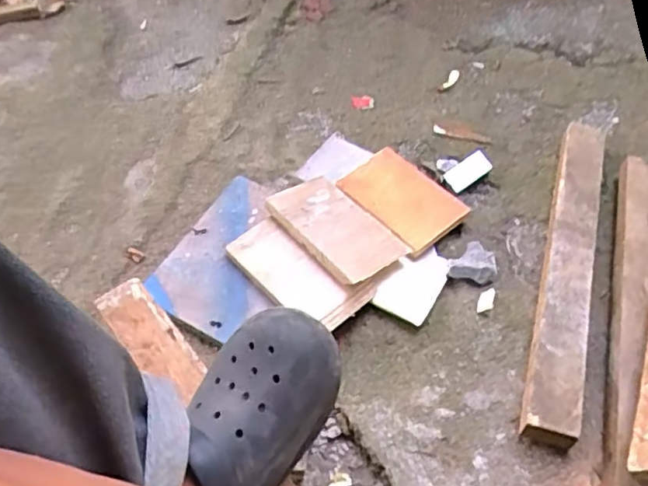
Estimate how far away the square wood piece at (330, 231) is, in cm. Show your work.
Endpoints: (289, 187), (381, 271)
Real size ≈ 17.0 cm
Size in the image = √((381 - 289)² + (271 - 187)²) = 125 px
Focal length ≈ 620 px
Distance = focal length × real size / size in the image = 620 × 17.0 / 125 = 84.3 cm
